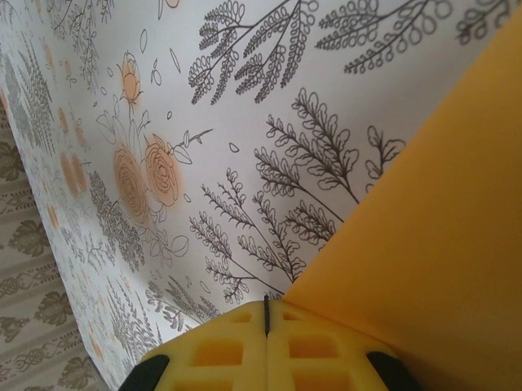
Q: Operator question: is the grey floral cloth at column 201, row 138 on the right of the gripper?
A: no
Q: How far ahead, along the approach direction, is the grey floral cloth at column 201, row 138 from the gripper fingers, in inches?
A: 1.1 inches forward.
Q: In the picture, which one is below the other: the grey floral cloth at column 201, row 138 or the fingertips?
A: The fingertips.
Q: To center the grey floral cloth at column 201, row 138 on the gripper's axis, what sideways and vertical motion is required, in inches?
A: 0.8 inches left, 1.8 inches up.
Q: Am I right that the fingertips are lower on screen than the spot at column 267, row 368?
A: No.
